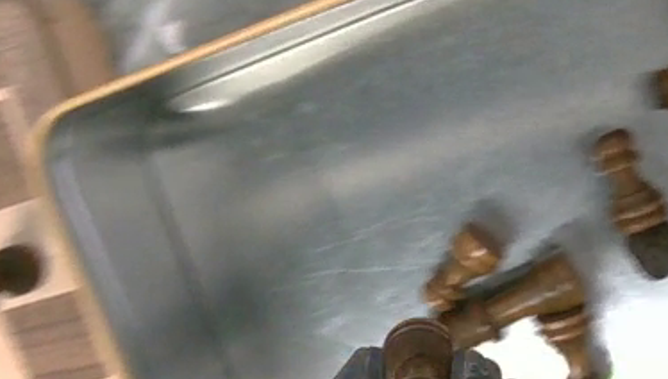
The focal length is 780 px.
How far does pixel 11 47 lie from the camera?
9.70 inches

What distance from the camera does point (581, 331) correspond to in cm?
21.0

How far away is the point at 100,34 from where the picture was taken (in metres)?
0.263

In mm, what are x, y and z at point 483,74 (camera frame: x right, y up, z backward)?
(43, 33, -223)

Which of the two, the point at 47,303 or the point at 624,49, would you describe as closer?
the point at 624,49

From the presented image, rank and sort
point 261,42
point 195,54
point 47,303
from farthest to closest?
point 47,303, point 261,42, point 195,54

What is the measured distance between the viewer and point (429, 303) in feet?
0.778

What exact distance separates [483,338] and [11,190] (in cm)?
15.1

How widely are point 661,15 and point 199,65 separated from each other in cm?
12.2

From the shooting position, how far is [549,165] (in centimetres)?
22.0

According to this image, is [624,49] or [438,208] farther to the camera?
[438,208]

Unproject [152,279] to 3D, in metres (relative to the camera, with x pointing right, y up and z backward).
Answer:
(-0.053, -0.028, -0.243)

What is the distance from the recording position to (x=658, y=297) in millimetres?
215

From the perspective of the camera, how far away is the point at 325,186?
0.801 feet

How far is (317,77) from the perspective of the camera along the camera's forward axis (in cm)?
23.9

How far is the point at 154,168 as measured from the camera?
256 millimetres

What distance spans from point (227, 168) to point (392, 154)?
54mm

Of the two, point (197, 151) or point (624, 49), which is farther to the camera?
point (197, 151)

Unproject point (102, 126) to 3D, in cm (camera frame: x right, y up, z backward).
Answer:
(-6.1, 1.6, -22.5)

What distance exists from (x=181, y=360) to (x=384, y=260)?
0.227 ft

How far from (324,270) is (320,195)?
0.024 m

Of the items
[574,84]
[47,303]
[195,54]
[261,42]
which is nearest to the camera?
[195,54]

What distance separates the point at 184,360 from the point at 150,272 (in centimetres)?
2.9
